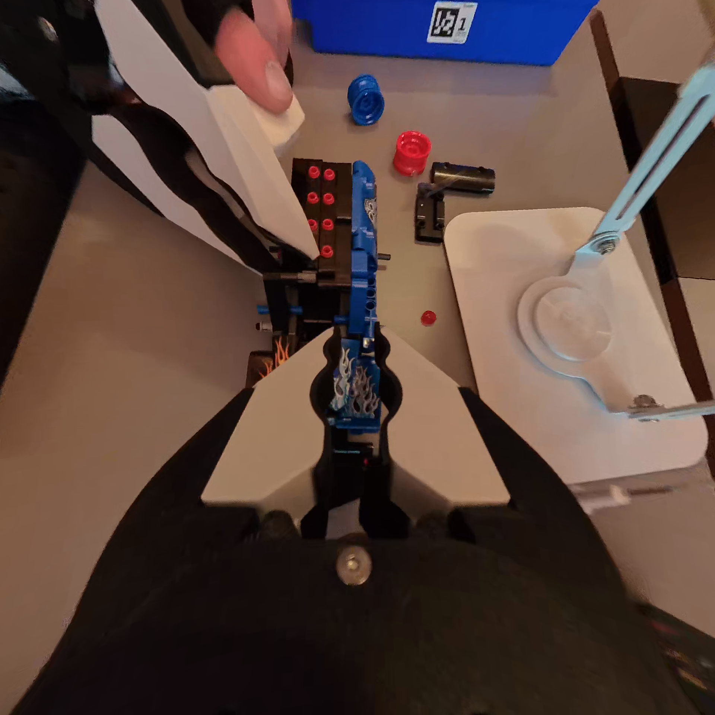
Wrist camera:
(1) Give the depth of the blue box at (367,35) relative to the camera. I need it in centimeters. Use a full sentence.
Solution: The scene depth at the blue box at (367,35) is 30.2 cm.
(2) Camera distance of the blue wheel at (365,98)? I need it in centimeters. Tell me briefly.
Solution: The depth of the blue wheel at (365,98) is 27.8 cm.
(3) Need depth of the red wheel at (412,152) from the camera. I need it in centimeters. Use a full sentence.
Solution: The red wheel at (412,152) is at a depth of 27.2 cm.
(4) Which is the more distant of the surface at (671,0) and the surface at (650,425)? Use a full sentence.
Solution: Comparing the surface at (650,425) and the surface at (671,0), the more distant object is the surface at (671,0).
(5) Give an estimate of the distance between the small red stud at (428,318) and the red wheel at (412,152). I need it in centimeters. Use a full sentence.
Solution: The vector from the small red stud at (428,318) to the red wheel at (412,152) has a length of 15.9 cm.
